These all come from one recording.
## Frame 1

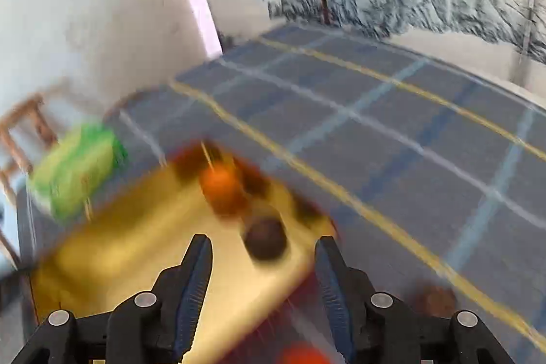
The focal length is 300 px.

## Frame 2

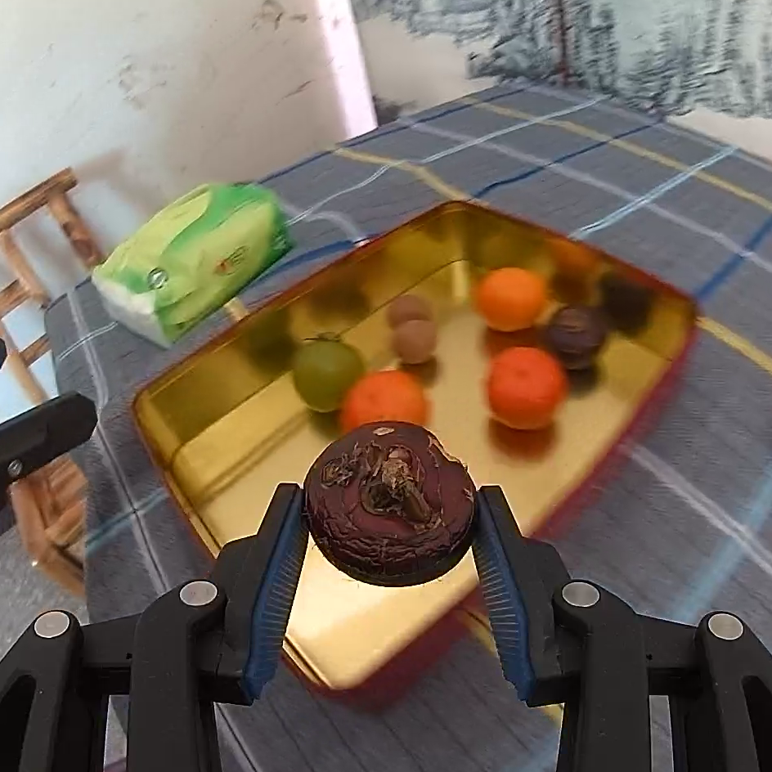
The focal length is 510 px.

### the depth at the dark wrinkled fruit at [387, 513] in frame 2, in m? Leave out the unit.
0.106

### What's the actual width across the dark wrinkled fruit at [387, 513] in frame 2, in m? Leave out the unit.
0.038

